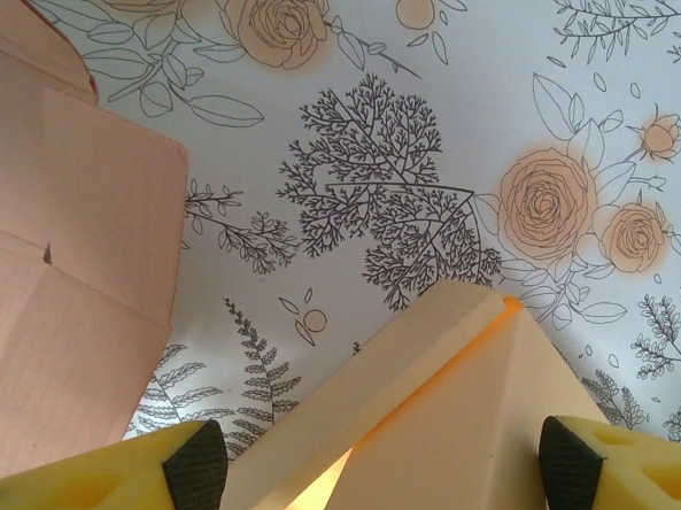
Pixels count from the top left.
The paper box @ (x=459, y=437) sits 1.7cm from the gripper's fingertips.
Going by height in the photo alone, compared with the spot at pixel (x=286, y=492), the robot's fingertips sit higher.
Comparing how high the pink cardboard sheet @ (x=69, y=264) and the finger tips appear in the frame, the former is higher.
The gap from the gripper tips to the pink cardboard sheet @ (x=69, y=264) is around 8.6cm.
